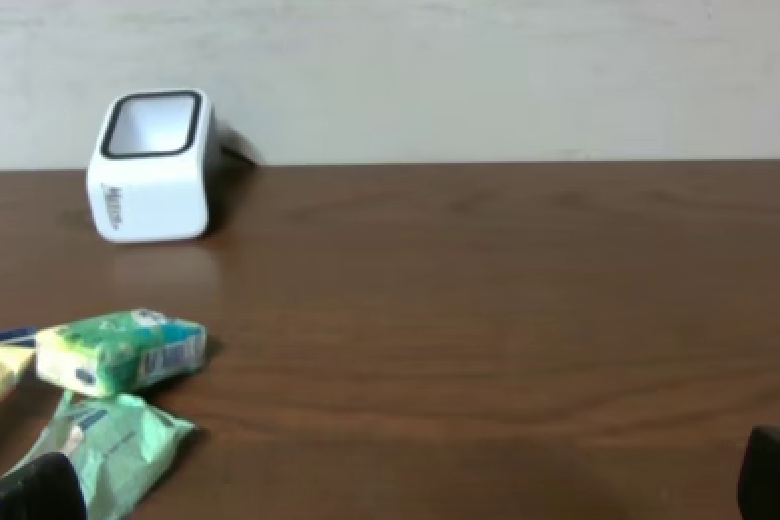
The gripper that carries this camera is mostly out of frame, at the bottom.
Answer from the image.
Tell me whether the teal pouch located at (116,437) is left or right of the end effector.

left

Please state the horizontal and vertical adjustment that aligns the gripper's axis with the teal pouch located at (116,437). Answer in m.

It's 0.126 m left and 0.118 m down in the gripper's frame.

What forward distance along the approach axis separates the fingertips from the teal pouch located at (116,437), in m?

0.157 m ahead.

